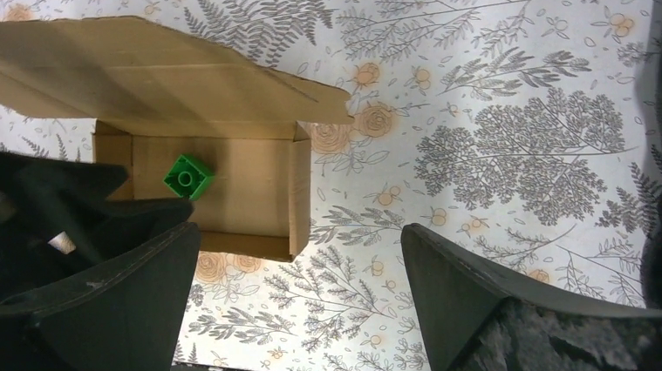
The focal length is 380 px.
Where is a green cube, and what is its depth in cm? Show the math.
Location: (188, 178)
Edge pixels: (173, 167), (204, 189)
Size in the image = √((204 - 173)² + (189 - 167)²) = 38 px
True size ≈ 3.6 cm
Depth = focal length · true size / size in the image = 380 · 3.6 / 38 = 36.0 cm
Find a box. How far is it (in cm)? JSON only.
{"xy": [179, 97], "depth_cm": 24.6}
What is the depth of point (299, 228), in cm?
30.5
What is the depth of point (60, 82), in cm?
24.0
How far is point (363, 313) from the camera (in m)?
0.342
